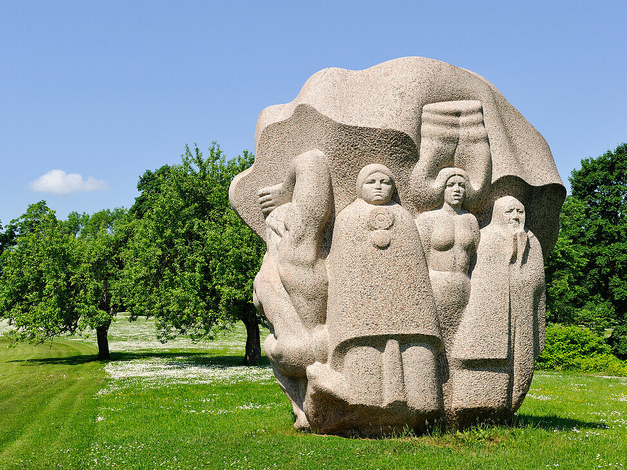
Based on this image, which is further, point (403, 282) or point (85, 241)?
point (85, 241)

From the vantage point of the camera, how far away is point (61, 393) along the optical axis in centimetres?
1556

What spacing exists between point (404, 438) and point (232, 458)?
7.79 feet

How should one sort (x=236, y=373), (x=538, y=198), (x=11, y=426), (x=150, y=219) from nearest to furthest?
(x=538, y=198), (x=11, y=426), (x=236, y=373), (x=150, y=219)

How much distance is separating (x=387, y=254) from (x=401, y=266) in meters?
0.24

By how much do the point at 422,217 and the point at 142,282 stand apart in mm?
16577

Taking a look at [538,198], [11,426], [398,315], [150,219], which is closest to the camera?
[398,315]

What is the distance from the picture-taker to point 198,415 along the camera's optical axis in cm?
1140

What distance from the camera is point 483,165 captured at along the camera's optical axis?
8106mm

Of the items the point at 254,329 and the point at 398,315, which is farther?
the point at 254,329

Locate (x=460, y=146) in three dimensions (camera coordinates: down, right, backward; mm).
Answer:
(-1305, 2167, -8123)

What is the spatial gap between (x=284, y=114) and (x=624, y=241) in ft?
76.9

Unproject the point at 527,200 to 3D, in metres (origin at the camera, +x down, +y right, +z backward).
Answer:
(-0.54, 3.33, -8.57)

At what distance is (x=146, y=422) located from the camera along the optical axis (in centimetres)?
1078

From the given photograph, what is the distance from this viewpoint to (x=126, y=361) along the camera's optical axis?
24.3 metres

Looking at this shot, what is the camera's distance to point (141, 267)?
22.2m

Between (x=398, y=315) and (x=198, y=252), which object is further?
(x=198, y=252)

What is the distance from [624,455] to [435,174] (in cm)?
445

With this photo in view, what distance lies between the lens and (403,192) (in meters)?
7.98

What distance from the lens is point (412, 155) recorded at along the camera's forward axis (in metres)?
7.90

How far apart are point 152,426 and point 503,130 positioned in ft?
26.7

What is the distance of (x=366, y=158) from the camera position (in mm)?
7876

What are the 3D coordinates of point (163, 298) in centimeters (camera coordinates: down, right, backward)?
(247, -586, -2123)
